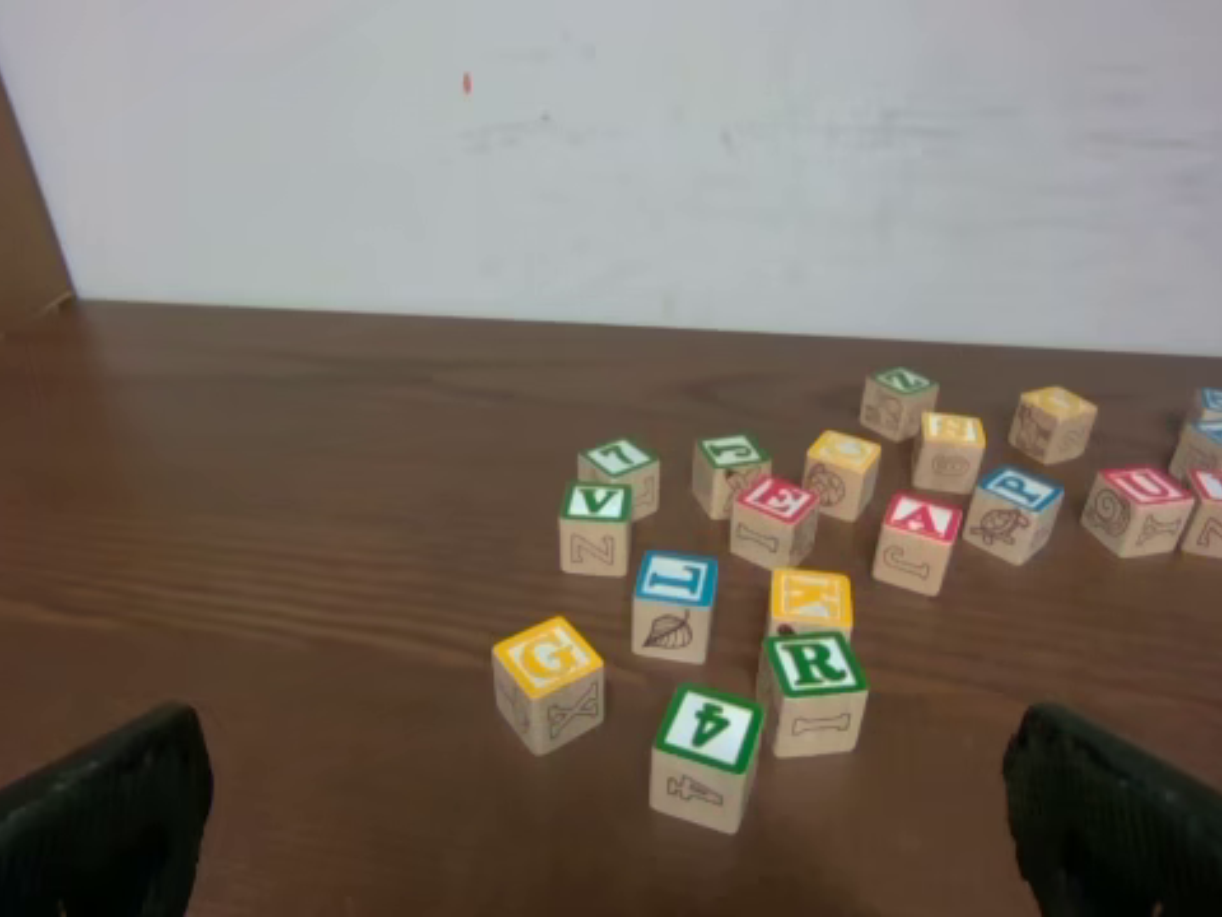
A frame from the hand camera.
Prompt: Do you know how wide the yellow-faced cube at pixel column 1057, row 416 is? In centimeters, please.
Response: Approximately 4.1 cm.

